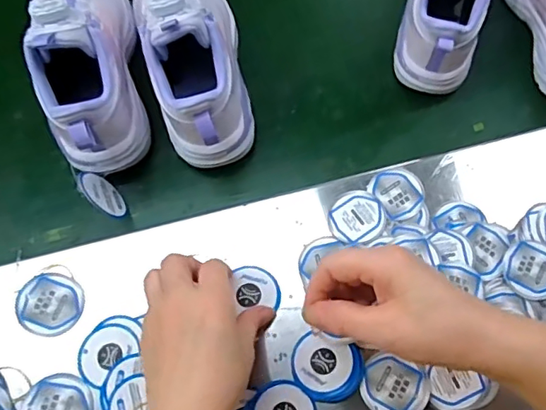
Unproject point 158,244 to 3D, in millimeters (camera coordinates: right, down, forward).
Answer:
(-91, 33, 447)

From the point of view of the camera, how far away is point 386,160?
50.1 centimetres

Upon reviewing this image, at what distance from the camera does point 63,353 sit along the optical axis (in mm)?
425

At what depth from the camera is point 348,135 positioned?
19.87 inches

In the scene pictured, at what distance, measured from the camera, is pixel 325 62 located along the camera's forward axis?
52.1 cm

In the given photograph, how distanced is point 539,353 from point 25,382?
36.6cm

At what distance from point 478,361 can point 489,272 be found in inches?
5.41

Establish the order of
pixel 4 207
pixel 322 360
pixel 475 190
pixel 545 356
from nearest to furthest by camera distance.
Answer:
pixel 545 356 < pixel 322 360 < pixel 475 190 < pixel 4 207

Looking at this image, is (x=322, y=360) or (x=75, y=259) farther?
(x=75, y=259)

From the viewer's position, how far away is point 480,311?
0.29 metres

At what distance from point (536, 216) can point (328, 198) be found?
0.17 metres

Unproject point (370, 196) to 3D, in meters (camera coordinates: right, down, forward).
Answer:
(0.085, -0.007, 0.447)

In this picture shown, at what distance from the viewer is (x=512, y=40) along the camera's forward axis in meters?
0.52

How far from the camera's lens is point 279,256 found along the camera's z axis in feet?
1.43

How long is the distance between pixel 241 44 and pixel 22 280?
0.959ft

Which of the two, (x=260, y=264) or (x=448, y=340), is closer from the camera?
(x=448, y=340)

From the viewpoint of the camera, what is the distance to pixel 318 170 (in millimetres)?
505

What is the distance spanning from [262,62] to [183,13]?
118 mm

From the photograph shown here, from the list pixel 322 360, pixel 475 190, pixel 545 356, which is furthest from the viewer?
pixel 475 190

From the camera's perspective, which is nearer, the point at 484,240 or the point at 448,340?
the point at 448,340

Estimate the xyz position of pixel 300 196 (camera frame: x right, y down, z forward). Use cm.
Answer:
(2.5, -0.7, 45.7)

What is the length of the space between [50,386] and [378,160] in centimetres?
33.3

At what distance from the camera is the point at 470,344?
0.28 metres
